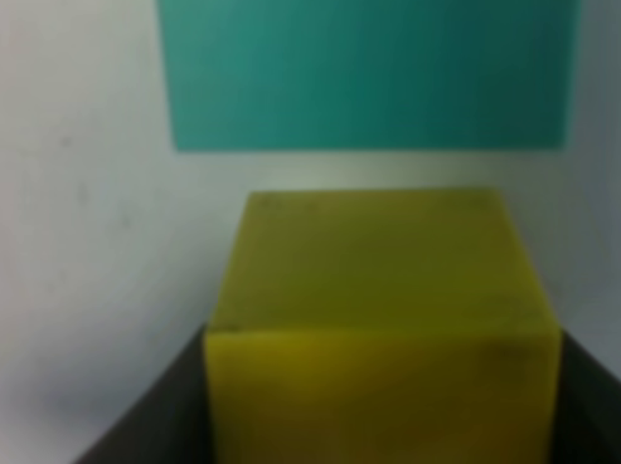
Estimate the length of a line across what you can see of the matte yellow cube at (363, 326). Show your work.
Actual span ≈ 4.3 cm
Edge pixels: (209, 326), (558, 326)
Apparent span = 558 - 209 = 349 px
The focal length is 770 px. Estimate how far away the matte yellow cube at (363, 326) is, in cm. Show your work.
Depth = focal length · actual span / apparent span = 770 · 4.3 / 349 = 9.5 cm
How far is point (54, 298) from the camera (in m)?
0.123
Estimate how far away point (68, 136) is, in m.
0.117
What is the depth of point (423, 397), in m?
0.095
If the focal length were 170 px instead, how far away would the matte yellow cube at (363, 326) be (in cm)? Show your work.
Depth = focal length · actual span / apparent span = 170 · 4.3 / 349 = 2.1 cm
